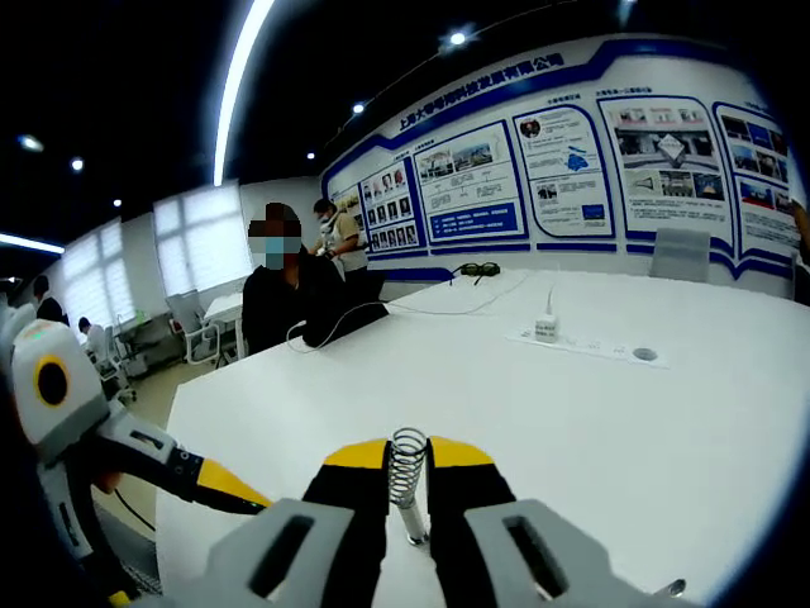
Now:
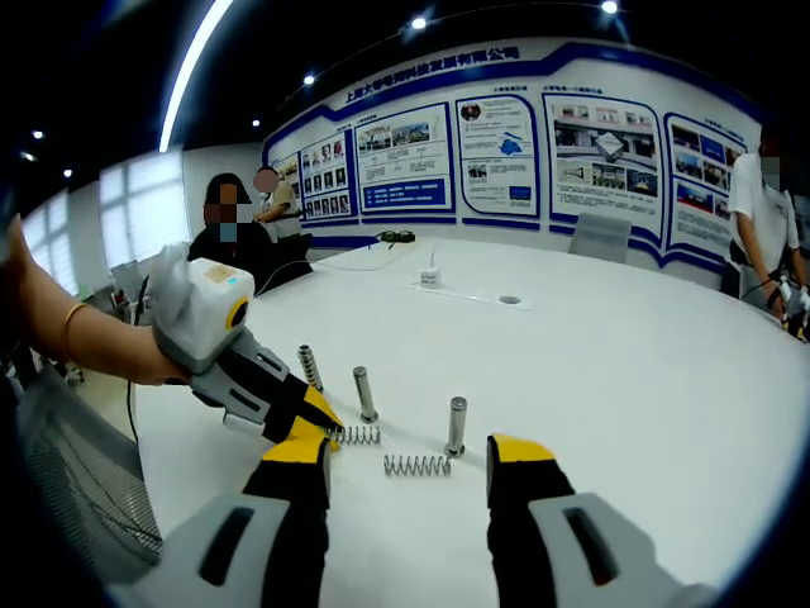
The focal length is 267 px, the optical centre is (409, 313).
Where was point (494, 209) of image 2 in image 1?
[568, 232]
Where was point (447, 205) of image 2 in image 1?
[519, 231]
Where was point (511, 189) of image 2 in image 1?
[584, 208]
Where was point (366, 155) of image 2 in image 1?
[429, 182]
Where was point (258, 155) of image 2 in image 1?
[318, 188]
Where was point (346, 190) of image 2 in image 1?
[412, 220]
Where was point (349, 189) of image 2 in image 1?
[415, 219]
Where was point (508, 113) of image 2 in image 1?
[567, 125]
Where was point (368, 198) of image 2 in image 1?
[436, 227]
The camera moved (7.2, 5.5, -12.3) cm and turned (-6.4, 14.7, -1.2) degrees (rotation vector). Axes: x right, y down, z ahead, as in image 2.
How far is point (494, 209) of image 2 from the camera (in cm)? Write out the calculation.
In image 1: (568, 232)
Lens distortion: too large to triangulate
Estimated depth ≈ 205.4 cm
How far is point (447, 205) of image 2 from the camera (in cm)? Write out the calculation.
In image 1: (519, 231)
Lens distortion: too large to triangulate
Estimated depth ≈ 229.6 cm
